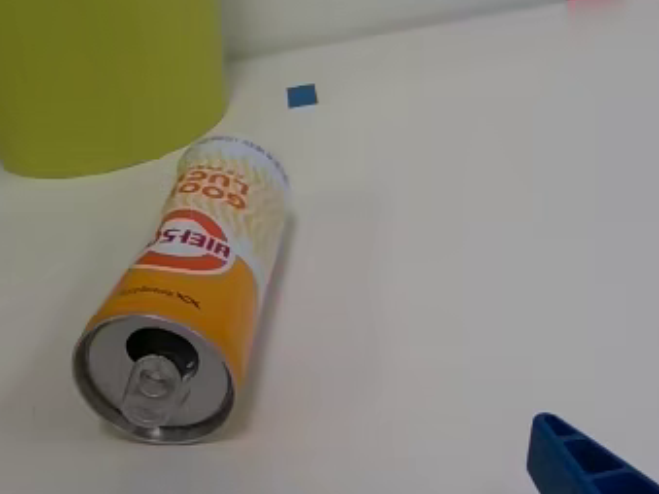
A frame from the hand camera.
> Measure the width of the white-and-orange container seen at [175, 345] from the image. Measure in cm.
From the image, the width of the white-and-orange container seen at [175, 345] is estimated at 4.6cm.
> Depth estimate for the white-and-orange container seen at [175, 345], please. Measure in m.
From the viewpoint of this photo, the white-and-orange container seen at [175, 345] is 0.231m away.
